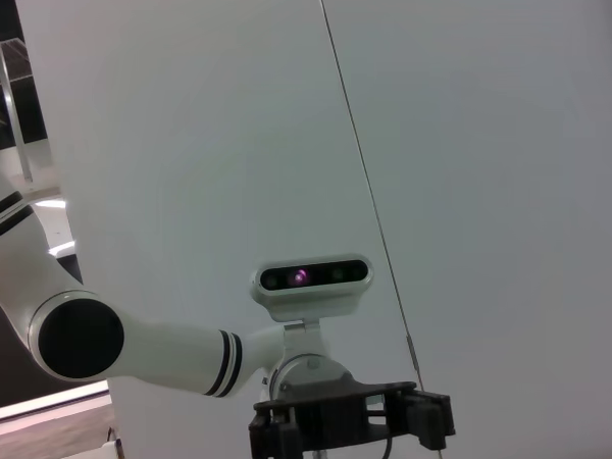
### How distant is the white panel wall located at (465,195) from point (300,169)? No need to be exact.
roughly 0.21 m

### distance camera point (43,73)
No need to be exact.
roughly 0.78 m

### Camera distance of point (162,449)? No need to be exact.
roughly 0.76 m

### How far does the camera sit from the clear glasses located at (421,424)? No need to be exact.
I can't spot any clear glasses.

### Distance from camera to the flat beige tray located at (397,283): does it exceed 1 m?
I can't find the flat beige tray in this picture.

